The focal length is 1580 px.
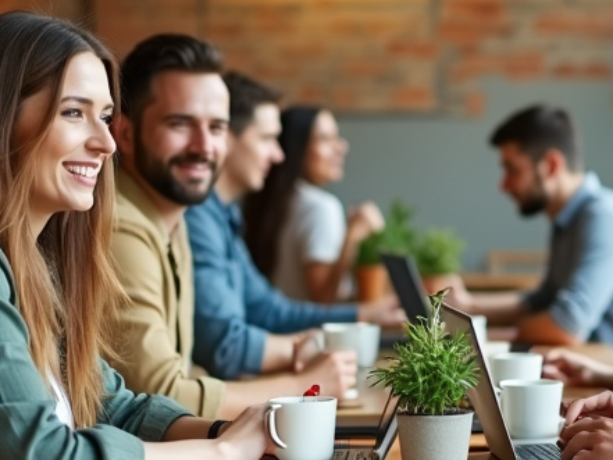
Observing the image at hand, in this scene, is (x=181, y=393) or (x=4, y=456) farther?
(x=181, y=393)

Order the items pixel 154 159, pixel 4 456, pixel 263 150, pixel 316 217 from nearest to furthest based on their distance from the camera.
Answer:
pixel 4 456 → pixel 154 159 → pixel 263 150 → pixel 316 217

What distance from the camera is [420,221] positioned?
8.39m

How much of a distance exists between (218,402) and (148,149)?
0.73 meters

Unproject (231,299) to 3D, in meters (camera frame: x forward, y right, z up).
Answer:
(3.71, -0.17, -0.16)

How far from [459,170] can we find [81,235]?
20.1 ft

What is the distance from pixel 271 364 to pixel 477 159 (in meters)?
4.94

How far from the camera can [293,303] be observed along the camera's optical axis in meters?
4.39

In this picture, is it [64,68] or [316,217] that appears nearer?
[64,68]

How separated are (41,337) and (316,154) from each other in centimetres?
393

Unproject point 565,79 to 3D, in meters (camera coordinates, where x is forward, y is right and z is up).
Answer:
(8.36, 1.37, 0.80)

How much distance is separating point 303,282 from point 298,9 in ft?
10.1

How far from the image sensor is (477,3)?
27.6 feet

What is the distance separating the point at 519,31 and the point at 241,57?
4.89ft

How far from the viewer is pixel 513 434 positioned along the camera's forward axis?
2.33 meters

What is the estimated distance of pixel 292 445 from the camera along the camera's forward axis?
2.05 m

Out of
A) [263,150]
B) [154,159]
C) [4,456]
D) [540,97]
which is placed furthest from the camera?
[540,97]

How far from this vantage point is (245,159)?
4.45m

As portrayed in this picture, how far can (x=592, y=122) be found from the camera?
327 inches

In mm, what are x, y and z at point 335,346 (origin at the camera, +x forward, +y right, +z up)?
(3282, 61, -242)

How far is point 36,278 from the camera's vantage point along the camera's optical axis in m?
2.10

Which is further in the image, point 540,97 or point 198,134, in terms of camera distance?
point 540,97

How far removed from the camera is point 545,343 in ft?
13.9
